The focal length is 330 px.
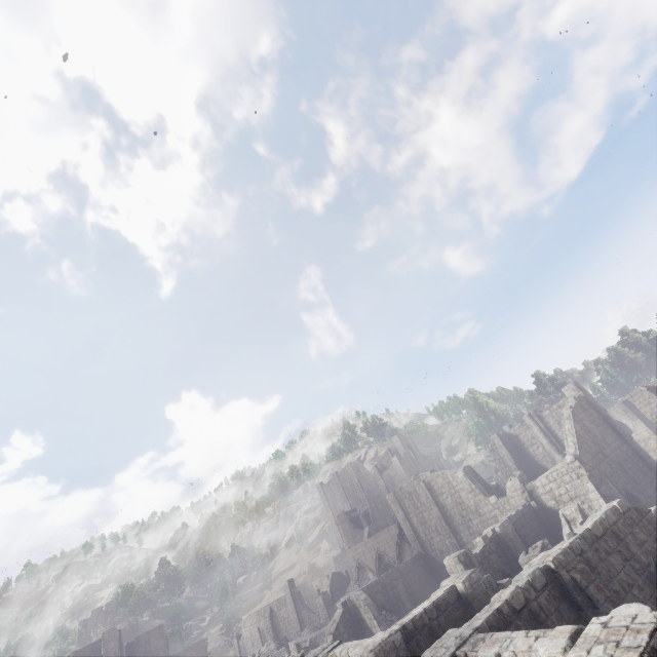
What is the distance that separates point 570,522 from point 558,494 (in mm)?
5183

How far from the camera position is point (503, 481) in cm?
3647

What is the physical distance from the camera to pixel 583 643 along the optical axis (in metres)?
5.63

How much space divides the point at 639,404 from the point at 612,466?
12.9m

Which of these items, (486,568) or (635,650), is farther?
(486,568)

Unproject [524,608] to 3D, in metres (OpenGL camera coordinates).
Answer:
(5.60, -8.01, -9.41)

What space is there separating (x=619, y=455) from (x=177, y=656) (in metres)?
68.4

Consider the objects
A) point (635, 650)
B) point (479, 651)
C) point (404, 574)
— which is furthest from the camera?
point (404, 574)

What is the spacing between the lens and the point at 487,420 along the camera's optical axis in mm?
68688

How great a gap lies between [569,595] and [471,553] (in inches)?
437

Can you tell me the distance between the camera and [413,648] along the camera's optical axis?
11102 mm

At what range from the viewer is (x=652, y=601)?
431 inches

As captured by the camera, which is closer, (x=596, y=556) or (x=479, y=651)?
(x=479, y=651)

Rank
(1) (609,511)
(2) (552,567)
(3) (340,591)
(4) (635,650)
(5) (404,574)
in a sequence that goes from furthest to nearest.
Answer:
(3) (340,591)
(5) (404,574)
(1) (609,511)
(2) (552,567)
(4) (635,650)

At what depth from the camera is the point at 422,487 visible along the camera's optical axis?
110 feet

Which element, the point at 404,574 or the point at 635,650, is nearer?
the point at 635,650

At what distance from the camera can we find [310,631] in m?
42.2

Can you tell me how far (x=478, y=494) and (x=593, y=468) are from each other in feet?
30.4

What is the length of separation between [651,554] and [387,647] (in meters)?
10.4

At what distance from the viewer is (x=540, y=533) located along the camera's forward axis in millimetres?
23547

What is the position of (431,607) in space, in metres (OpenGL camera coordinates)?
(3.84, -10.37, -12.23)

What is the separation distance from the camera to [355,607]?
90.3 ft

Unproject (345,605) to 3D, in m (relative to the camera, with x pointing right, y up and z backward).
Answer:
(1.43, -23.40, -27.78)
